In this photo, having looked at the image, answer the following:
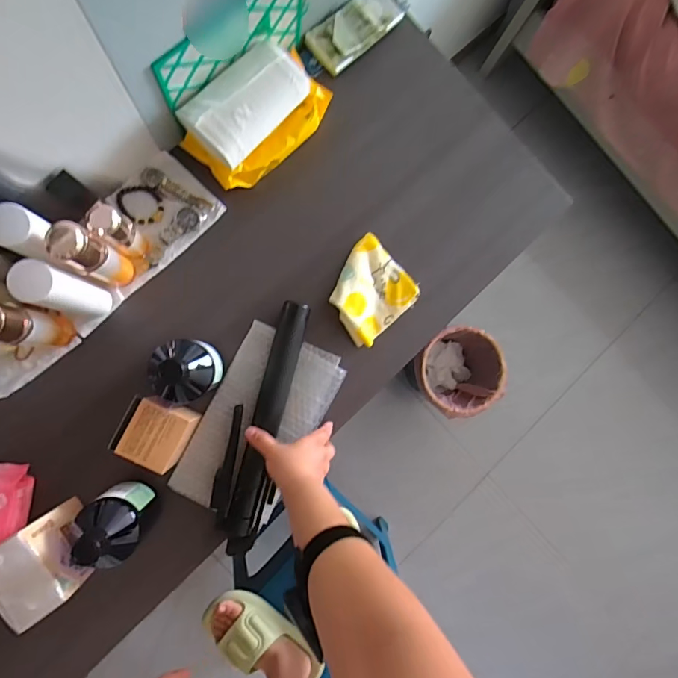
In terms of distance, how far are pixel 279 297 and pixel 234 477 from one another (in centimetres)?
26.7

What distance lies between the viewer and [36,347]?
0.592 meters

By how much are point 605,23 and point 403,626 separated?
1498 millimetres

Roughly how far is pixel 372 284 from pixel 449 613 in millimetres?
1998

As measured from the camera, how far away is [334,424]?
63.5 centimetres

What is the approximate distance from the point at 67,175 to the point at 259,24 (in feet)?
0.993

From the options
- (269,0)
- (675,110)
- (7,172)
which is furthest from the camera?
(675,110)

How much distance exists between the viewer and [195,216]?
626mm

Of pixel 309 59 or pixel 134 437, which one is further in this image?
pixel 309 59

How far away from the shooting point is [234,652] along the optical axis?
2.677 feet

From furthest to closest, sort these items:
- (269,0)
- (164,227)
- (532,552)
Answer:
(532,552) > (164,227) > (269,0)

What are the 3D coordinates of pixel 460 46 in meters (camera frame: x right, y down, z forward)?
(0.415, -1.001, 1.491)

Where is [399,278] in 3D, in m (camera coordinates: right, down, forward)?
(0.093, -0.092, 0.664)

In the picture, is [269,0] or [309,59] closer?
[269,0]

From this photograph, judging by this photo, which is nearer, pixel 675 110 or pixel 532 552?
pixel 675 110

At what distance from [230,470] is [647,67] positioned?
1.416 metres

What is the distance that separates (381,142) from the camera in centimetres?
67.4

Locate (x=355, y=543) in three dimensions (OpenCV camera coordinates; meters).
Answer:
(0.013, 0.171, 0.364)

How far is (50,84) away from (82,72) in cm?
3.2

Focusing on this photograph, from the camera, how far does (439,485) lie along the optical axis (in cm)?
155.8

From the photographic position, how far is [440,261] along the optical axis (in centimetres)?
69.0

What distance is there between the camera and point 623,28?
3.715ft

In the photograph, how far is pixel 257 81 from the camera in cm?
54.9
